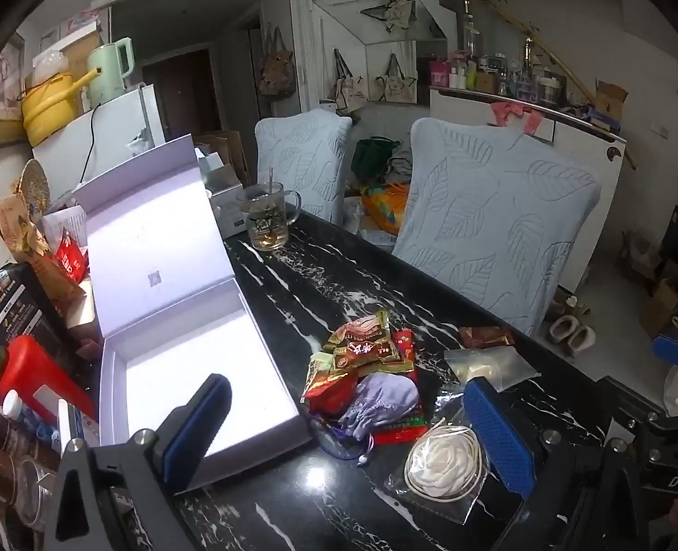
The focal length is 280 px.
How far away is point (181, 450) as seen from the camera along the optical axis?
0.199 ft

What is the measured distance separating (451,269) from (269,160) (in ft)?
2.21

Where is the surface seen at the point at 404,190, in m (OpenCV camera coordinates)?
(0.383, -0.507, 1.594)

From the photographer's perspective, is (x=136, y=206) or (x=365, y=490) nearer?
(x=365, y=490)

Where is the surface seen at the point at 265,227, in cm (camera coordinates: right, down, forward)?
(-12.7, -8.5, 47.3)

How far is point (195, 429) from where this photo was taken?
71 mm

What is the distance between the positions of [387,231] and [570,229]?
1.18 meters

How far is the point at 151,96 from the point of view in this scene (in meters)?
0.68

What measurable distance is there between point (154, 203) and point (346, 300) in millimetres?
334

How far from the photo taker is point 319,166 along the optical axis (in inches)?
28.34

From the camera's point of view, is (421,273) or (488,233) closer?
(421,273)

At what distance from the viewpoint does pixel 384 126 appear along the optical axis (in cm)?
213.0

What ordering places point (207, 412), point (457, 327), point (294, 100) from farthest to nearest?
point (294, 100) → point (457, 327) → point (207, 412)

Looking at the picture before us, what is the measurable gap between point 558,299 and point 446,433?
151.6 cm

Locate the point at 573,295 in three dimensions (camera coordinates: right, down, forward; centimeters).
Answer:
(137.1, 8.8, 122.4)

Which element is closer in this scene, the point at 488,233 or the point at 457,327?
the point at 457,327

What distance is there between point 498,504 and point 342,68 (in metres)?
2.36

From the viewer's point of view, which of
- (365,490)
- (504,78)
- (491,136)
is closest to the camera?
(365,490)

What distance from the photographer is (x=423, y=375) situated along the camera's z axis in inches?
11.32

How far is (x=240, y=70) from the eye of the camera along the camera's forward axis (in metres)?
2.48

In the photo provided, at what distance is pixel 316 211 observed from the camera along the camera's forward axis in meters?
0.76

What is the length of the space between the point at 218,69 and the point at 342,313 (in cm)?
393.9

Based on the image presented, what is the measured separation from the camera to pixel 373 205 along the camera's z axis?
5.189 feet
